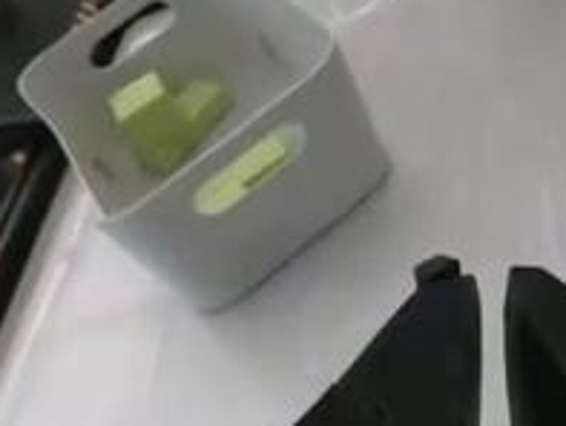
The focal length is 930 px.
- If I'm looking through this camera, how far away is the surface at 349,303? No need to be exact. Tell me briefly.
- 42 cm.
- I'd like the distance from the camera to the surface at 449,10. No need to be exact. Tell me briefly.
- 53 cm.
- the surface at 366,128 further than 30 cm from cam
Yes or no?
- yes
- What distance is there between the surface at 366,128 and the surface at 449,10? No need to be exact. Tell me briefly.
- Just about 13 cm.
- For this image, determine the depth of the surface at 248,263. No need to be exact. Tell me briefly.
- About 45 cm.
- distance the surface at 400,165 and the surface at 79,274
No need to be exact. Tell me briefly.
- Just about 20 cm.
